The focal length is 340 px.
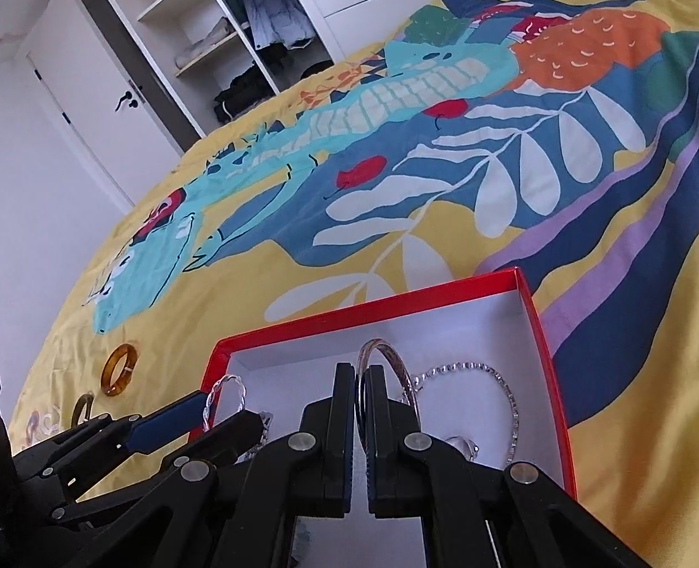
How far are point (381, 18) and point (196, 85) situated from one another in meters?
0.934

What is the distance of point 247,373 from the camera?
0.809 ft

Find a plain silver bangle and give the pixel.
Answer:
(395, 356)

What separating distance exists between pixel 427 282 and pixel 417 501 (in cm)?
17.3

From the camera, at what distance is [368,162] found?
14.90 inches

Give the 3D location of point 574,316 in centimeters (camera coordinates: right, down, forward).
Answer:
(12.4, 1.8, 15.9)

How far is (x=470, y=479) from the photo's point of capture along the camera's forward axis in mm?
60

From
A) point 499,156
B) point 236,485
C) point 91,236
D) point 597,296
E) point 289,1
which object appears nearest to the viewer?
point 236,485

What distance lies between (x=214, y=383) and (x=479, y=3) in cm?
86.5

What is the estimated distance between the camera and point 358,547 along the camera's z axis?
13.6 cm

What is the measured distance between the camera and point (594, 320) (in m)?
0.150

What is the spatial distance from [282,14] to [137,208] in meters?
0.962

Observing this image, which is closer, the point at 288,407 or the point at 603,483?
the point at 603,483

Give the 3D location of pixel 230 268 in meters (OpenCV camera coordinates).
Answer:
(-0.131, -0.017, 0.360)

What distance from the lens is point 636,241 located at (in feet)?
0.500

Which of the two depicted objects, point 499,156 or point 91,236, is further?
point 91,236

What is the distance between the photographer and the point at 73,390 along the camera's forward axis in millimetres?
405

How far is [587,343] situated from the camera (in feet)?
0.481
